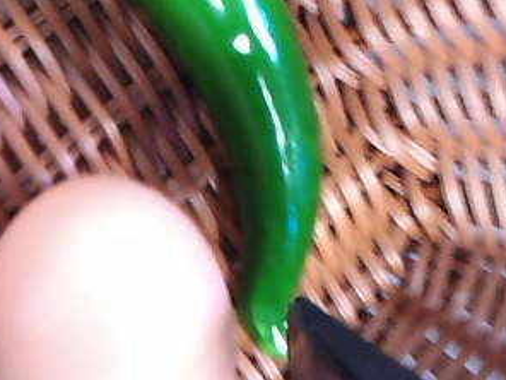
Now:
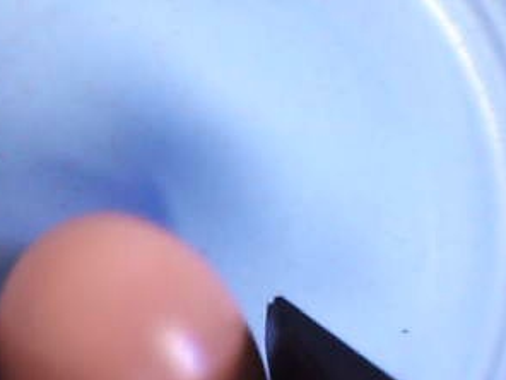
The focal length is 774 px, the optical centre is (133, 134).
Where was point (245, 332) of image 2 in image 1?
moved
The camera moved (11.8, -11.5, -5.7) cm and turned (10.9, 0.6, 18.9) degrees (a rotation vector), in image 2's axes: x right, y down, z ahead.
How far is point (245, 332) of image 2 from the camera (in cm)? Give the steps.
In image 1: it moved, so can't triangulate
Depth by eye ≈ 12.2 cm
